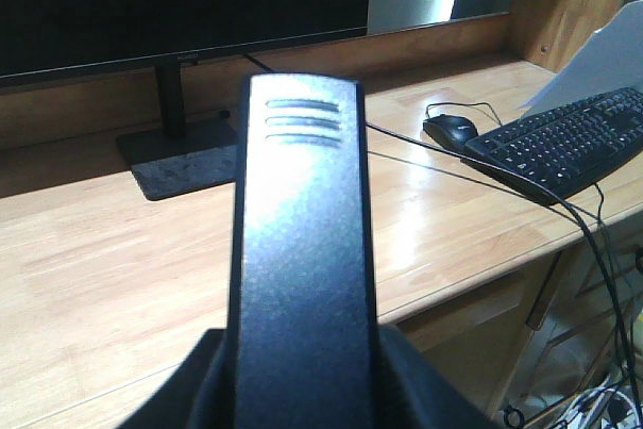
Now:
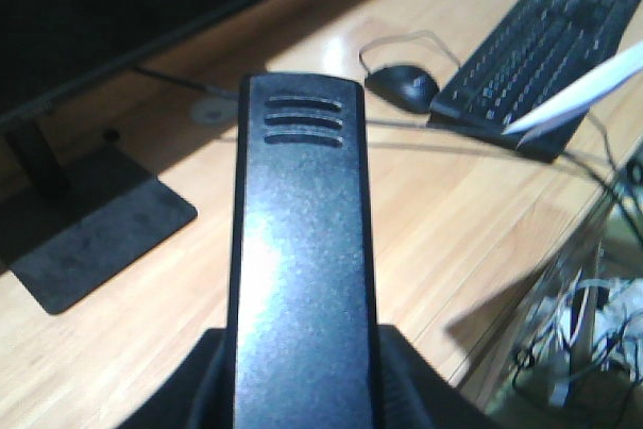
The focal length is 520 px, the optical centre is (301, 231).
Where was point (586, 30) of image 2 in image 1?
[618, 128]
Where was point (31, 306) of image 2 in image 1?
[137, 192]
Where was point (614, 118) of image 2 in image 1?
[617, 192]
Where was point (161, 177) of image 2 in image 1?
hidden
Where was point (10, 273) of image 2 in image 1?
[129, 171]
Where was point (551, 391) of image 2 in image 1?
out of view
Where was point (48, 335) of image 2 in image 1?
[142, 209]
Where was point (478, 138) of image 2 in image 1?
[497, 177]
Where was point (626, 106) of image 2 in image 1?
[631, 187]
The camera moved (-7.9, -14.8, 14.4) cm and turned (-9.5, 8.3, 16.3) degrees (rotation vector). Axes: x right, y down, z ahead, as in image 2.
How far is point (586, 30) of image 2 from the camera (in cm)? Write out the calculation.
In image 1: (618, 128)
Lens distortion: small
Without the rotation = (618, 128) rotated by (9.5, -8.3, -16.3) degrees = (486, -29)
Disparity in x = 486 - 586 = -100 px
Pixels from centre = 486 - 301 = 185 px
Depth = (focal length × move right - pixels from centre × move ahead) / disparity = (520 × (-7.9) - 185 × 14.4) / (-100) = (-4108 - 2664) / (-100) = -6772 / (-100) = 67.7 cm
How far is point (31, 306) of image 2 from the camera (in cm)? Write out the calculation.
In image 1: (137, 192)
Lens distortion: small
Without the rotation = (137, 192) rotated by (9.5, -8.3, -16.3) degrees = (29, 163)
Disparity in y = 163 - 306 = -143 px
Pixels from centre = 163 - 231 = -68 px
Depth = (focal length × move down - pixels from centre × move ahead) / disparity = (520 × (-14.8) - (-68) × 14.4) / (-143) = (-7696 - (-979.2)) / (-143) = -6716.8 / (-143) = 47.0 cm
